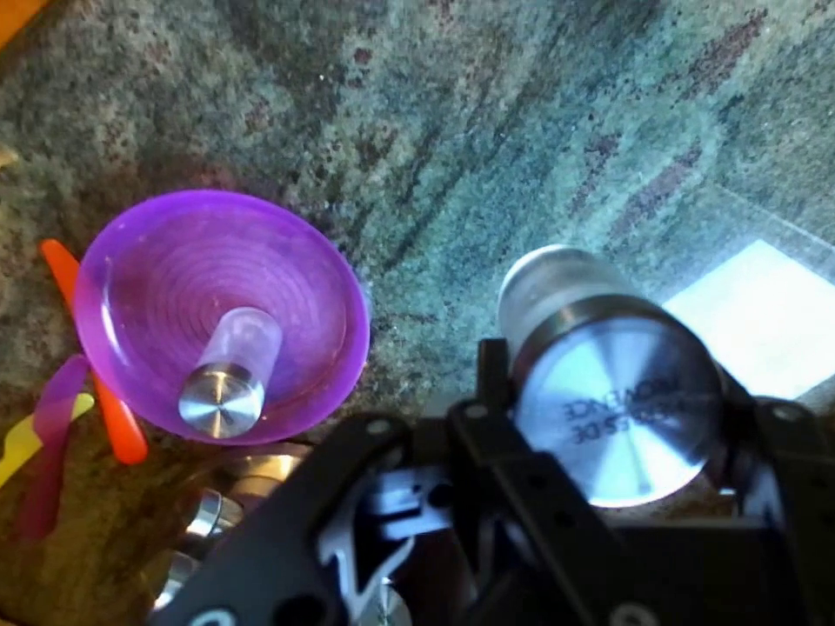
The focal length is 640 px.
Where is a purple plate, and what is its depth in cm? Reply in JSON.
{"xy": [202, 253], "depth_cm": 41.5}
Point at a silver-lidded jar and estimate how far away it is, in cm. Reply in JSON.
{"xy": [616, 370], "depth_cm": 13.5}
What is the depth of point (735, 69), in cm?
40.4
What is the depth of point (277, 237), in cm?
41.7
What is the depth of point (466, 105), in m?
0.397
